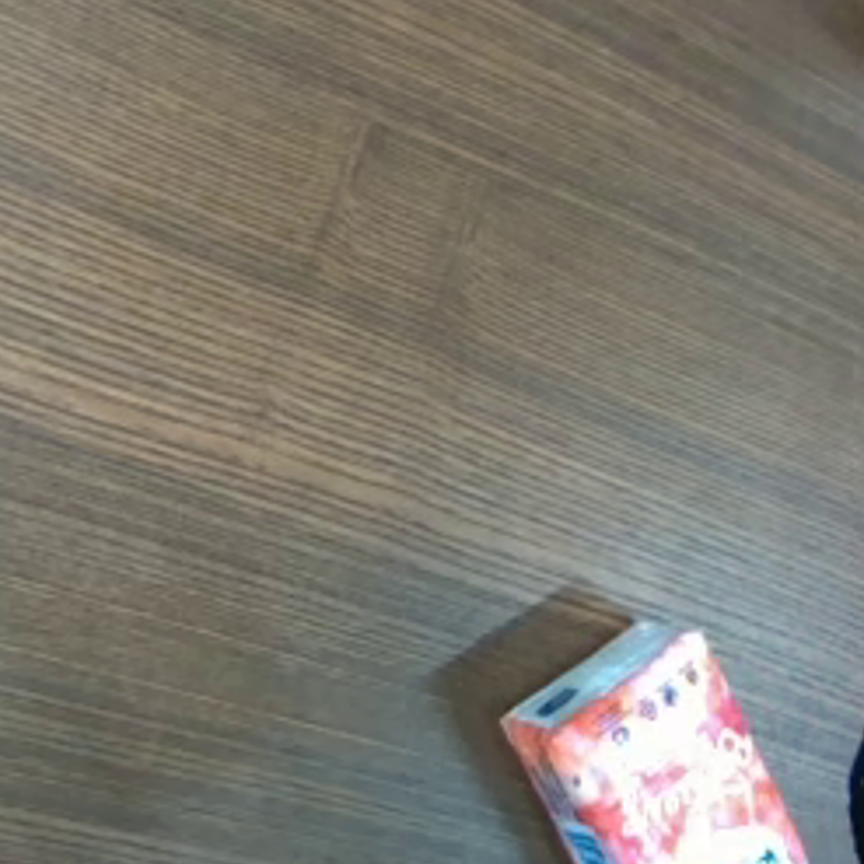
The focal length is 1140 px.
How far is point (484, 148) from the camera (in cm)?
30.3
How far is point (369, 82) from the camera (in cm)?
29.2
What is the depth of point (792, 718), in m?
0.333
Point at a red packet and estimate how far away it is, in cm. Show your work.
Pixel: (631, 736)
Edge pixels: (568, 844), (757, 753)
Size in pixels = √((757 − 568)² + (844 − 753)²) = 210 px
True size ≈ 5.3 cm
Distance from the camera = focal length × true size ÷ size in pixels = 1140 × 5.3 ÷ 210 = 28.8 cm
